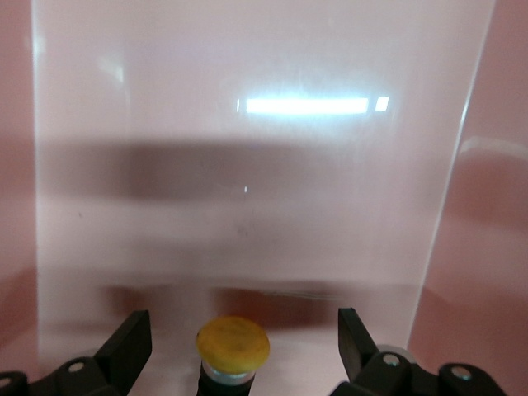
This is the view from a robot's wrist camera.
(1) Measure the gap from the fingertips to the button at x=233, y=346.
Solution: Estimated at 1.6 cm.
